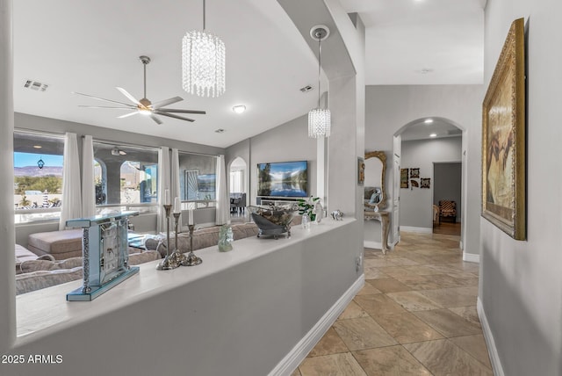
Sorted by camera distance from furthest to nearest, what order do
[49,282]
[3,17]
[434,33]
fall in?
[434,33] > [49,282] > [3,17]

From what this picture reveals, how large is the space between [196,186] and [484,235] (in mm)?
7752

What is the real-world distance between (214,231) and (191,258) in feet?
3.47

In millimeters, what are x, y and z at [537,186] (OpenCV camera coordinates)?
(1092, -6, 1141)

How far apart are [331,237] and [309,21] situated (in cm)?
203

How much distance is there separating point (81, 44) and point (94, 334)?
3.93 metres

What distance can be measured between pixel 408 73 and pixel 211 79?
376 cm

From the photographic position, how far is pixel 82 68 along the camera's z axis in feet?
12.7

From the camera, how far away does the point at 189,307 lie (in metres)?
1.09

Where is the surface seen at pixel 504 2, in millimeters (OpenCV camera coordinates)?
(1535, -1276, 1842)

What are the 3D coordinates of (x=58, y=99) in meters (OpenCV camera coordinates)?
(-3.83, -1.52, 4.62)

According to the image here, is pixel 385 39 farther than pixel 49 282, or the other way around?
pixel 385 39

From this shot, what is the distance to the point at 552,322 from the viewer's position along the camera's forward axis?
3.22ft

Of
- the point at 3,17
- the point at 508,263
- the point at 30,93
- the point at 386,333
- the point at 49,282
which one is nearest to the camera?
the point at 3,17

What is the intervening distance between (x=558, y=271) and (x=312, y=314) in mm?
1563

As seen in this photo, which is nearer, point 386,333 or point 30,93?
point 386,333

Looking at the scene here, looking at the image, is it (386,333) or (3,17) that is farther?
(386,333)

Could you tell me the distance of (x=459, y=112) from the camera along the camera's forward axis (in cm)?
478

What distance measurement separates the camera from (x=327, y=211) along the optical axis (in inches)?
134

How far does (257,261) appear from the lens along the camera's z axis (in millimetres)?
1482

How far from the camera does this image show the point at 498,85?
177 centimetres

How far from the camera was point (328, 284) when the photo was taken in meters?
2.42

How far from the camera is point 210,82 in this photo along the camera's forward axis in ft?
7.13
